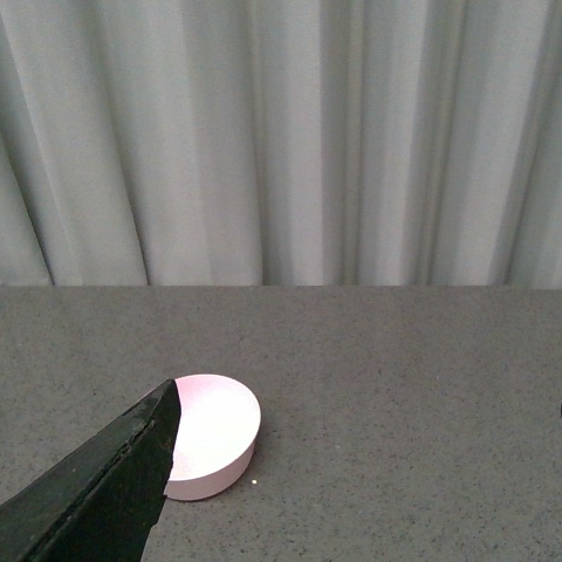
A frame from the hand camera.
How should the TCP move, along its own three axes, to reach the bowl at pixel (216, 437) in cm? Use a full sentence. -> Reaching the bowl means the fingers travel 11.4 centimeters to the left, 28.6 centimeters down and 24.4 centimeters forward.
